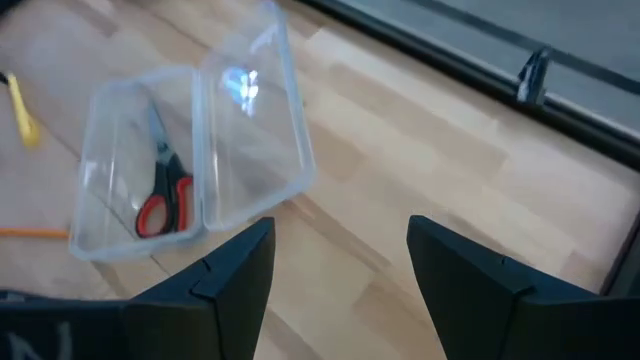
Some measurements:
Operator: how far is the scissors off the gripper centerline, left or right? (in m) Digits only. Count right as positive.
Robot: -0.164
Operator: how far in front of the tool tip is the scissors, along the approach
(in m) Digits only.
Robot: 0.228
